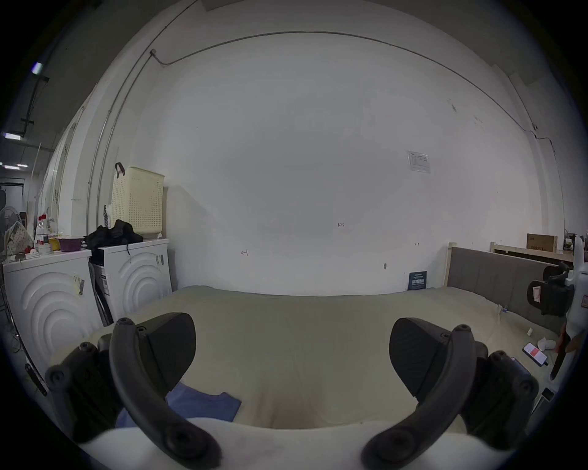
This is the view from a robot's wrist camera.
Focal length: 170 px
Which object lies further away from the lens, the surface at 258,271 or the surface at 408,311?
a: the surface at 408,311 b: the surface at 258,271
b
Give the depth of the surface at 190,264 relative to the camera.
a: 0.681 m b: 0.390 m c: 1.189 m
c
depth of the surface at 161,240
a: 0.665 m b: 2.306 m c: 1.007 m d: 1.524 m
c
From the camera, how far is the surface at 161,146?
a: 4.892 m b: 1.140 m c: 10.136 m d: 2.361 m
b
In this picture, how far from the camera is the surface at 417,204?
a: 0.627 m b: 1.078 m
b
Report the depth value at the surface at 303,174.
a: 1.106 m b: 0.671 m
a
